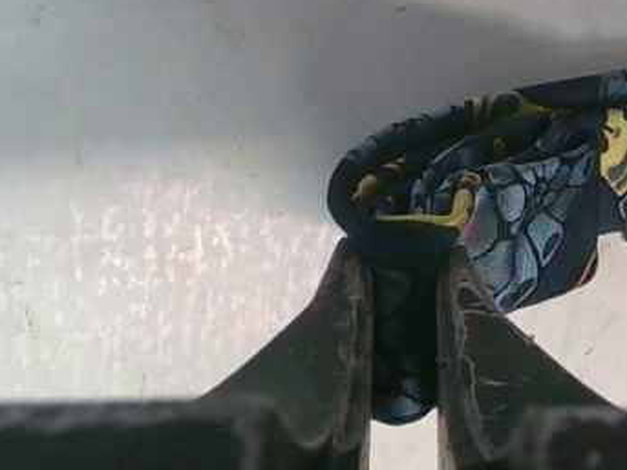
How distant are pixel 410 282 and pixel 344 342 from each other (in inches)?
1.22

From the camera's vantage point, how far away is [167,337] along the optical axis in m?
0.188

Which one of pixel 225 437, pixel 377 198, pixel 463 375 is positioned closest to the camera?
pixel 225 437

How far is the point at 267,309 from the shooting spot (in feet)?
0.636

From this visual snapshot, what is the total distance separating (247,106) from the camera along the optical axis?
0.556ft

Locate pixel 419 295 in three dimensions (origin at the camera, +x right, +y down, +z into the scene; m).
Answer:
(0.017, 0.009, 0.124)

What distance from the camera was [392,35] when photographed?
0.172 m

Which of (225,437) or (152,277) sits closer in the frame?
(225,437)

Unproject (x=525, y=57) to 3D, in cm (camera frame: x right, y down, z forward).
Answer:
(5.2, -4.4, 18.6)

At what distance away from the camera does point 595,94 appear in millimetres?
183

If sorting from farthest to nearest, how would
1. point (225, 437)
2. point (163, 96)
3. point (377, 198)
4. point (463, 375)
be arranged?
point (163, 96) > point (377, 198) > point (463, 375) > point (225, 437)

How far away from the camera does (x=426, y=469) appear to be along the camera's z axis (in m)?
0.237

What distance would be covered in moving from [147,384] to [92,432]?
0.528 feet

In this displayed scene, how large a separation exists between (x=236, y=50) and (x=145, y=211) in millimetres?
39

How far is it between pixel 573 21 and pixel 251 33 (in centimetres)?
8.1

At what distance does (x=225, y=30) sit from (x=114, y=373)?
0.082 m

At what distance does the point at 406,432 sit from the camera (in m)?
0.229

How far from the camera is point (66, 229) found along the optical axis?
0.169 meters

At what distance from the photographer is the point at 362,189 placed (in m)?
0.144

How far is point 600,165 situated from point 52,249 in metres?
0.120

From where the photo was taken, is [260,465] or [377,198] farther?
[377,198]

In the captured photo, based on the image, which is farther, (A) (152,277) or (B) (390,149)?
(A) (152,277)

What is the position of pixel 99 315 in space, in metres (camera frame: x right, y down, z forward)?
(-0.045, 0.017, 0.181)
